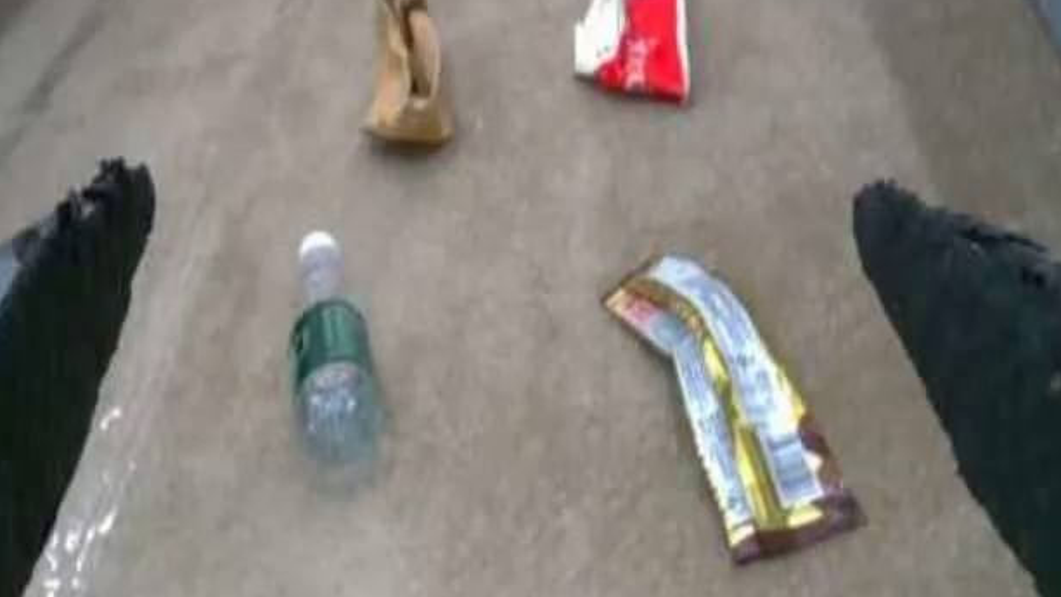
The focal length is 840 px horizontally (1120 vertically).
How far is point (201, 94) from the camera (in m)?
0.98
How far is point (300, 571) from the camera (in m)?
0.55
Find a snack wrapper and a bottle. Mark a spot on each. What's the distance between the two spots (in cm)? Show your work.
Snack wrapper: pixel (733, 407), depth: about 51.2 cm
Bottle: pixel (334, 379), depth: about 55.8 cm
Offset in the image plane: about 24.8 cm
Depth offset = 55.8 - 51.2 = 4.6 cm
Distance = sqrt(offset in the image plane^2 + depth offset^2) = sqrt(24.8^2 + 4.6^2) = 25.2 cm
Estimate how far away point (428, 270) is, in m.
0.69
